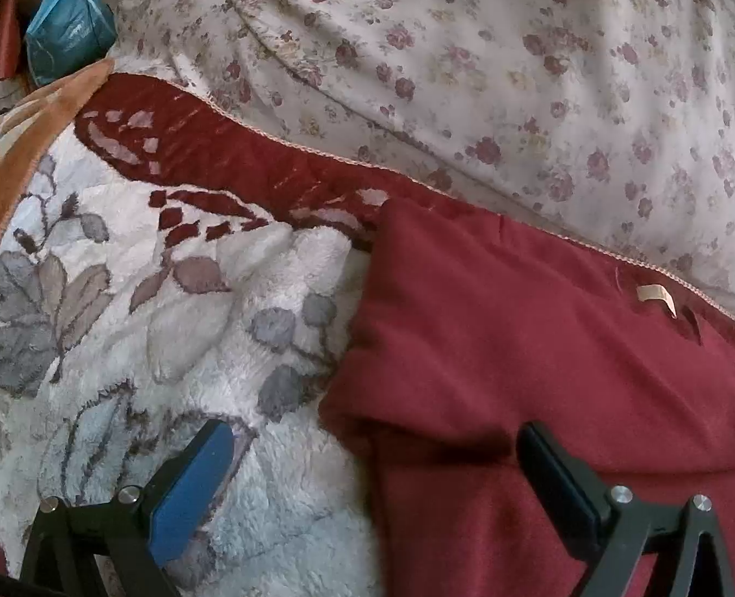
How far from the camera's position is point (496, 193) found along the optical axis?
295 mm

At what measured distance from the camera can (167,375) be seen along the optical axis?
0.142 metres

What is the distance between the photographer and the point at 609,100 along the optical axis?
8.71 inches

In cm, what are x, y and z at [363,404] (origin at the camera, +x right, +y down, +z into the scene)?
(-0.2, 3.5, 10.6)

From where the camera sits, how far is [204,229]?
237 millimetres

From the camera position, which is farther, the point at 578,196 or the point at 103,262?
the point at 578,196

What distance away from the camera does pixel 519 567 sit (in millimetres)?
79

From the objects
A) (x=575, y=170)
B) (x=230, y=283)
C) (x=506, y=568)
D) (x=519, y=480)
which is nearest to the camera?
(x=506, y=568)

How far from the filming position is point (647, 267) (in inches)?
10.47

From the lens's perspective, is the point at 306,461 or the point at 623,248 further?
the point at 623,248

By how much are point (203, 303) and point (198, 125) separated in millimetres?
220

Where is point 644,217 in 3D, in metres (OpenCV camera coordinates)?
(0.284, -0.091, 0.250)

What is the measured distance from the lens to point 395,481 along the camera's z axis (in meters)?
0.108

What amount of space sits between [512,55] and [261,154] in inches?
10.53

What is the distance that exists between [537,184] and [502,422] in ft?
0.837

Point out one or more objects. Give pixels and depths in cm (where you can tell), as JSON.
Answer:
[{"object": "dark red sweater", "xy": [543, 352], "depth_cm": 12.7}, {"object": "floral quilt", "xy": [543, 69], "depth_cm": 23.3}, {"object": "blue bag", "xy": [69, 25]}, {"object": "white fleece blanket", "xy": [162, 313], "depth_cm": 17.3}]

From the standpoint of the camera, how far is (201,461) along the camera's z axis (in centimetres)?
8.1

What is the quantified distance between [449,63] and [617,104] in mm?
173
